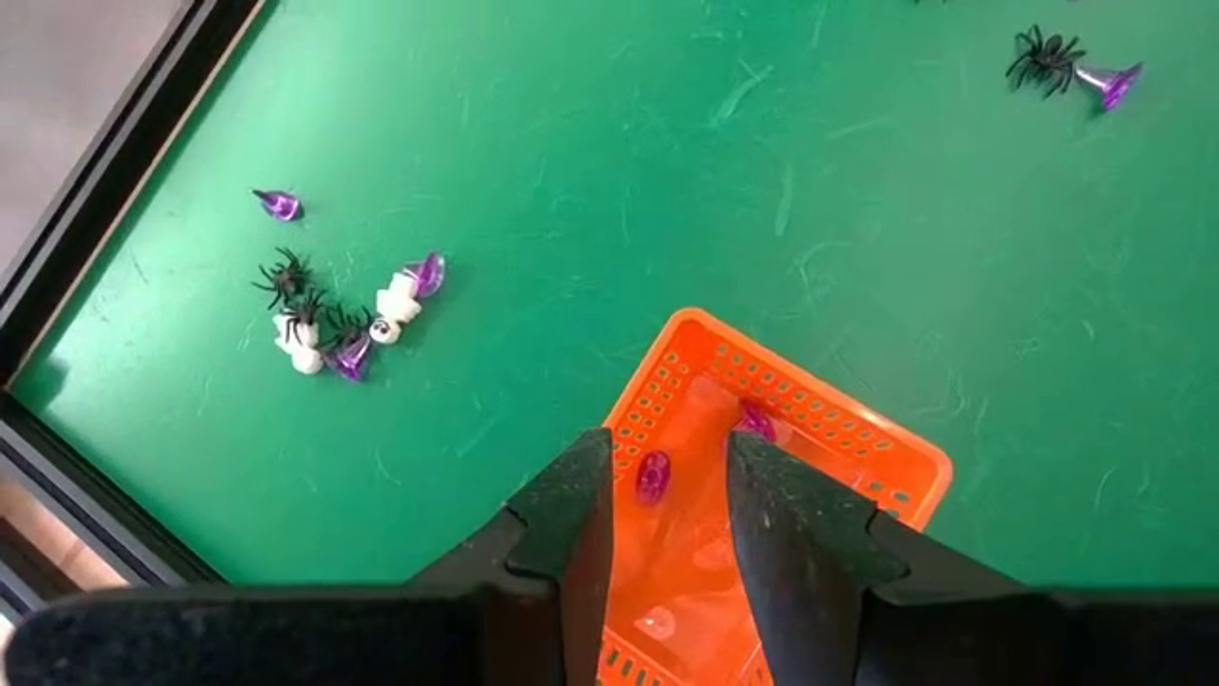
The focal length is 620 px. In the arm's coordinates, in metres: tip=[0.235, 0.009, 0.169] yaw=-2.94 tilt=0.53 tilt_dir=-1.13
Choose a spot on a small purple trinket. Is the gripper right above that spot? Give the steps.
Small purple trinket: at (654, 475)
Going straight down, the gripper lands at: (692, 453)
Error right in the picture ~ -0.017 m
Error up in the picture ~ -0.010 m
Picture right, in the arm's axes = (cos(yaw), sin(yaw)) = (cos(-2.94), sin(-2.94)) = (-0.980, -0.200)
Picture up, in the arm's axes = (-sin(yaw), cos(yaw)) = (0.200, -0.980)
Move = error right * picture right + error up * picture up = -0.017 * (-0.980, -0.200) + (-0.010) * (0.200, -0.980) = (0.015, 0.013) m
Goal = tip + move = (0.235, 0.009) + (0.015, 0.013) = (0.250, 0.022) m
Distance to move = sqrt(0.015**2 + 0.013**2) = 0.01985 m
Lined up (within 0.02 m)? 0.01985 < 0.02, so yes
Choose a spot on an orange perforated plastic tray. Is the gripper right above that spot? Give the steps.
Orange perforated plastic tray: at (679, 639)
Going straight down, the gripper lands at: (692, 453)
Error right in the picture ~ -0.007 m
Error up in the picture ~ -0.081 m
Picture right, in the arm's axes = (cos(yaw), sin(yaw)) = (cos(-2.94), sin(-2.94)) = (-0.980, -0.200)
Picture up, in the arm's axes = (-sin(yaw), cos(yaw)) = (0.200, -0.980)
Move = error right * picture right + error up * picture up = -0.007 * (-0.980, -0.200) + (-0.081) * (0.200, -0.980) = (-0.009, 0.081) m
Goal = tip + move = (0.235, 0.009) + (-0.009, 0.081) = (0.226, 0.090) m
Distance to move = sqrt((-0.009)**2 + 0.081**2) = 0.081 m
Lined up (within 0.02 m)? 0.081 >= 0.02, so no
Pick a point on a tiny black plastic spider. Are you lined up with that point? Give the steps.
Tiny black plastic spider: at (1048, 58)
Going straight down, the gripper lands at: (692, 453)
Error right in the picture ~ 0.164 m
Error up in the picture ~ 0.177 m
Picture right, in the arm's axes = (cos(yaw), sin(yaw)) = (cos(-2.94), sin(-2.94)) = (-0.980, -0.200)
Picture up, in the arm's axes = (-sin(yaw), cos(yaw)) = (0.200, -0.980)
Move = error right * picture right + error up * picture up = 0.164 * (-0.980, -0.200) + 0.177 * (0.200, -0.980) = (-0.125, -0.206) m
Goal = tip + move = (0.235, 0.009) + (-0.125, -0.206) = (0.110, -0.197) m
Distance to move = sqrt((-0.125)**2 + (-0.206)**2) = 0.241 m
Lined up (within 0.02 m)? 0.241 >= 0.02, so no
